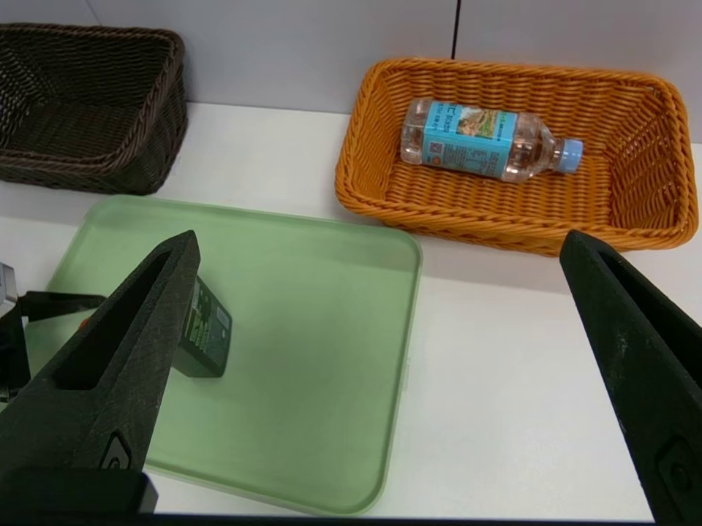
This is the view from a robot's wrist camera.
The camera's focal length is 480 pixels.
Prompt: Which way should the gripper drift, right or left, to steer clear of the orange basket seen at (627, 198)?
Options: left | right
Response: left

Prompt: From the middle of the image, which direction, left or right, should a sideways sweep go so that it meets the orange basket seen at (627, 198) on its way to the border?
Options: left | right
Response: right

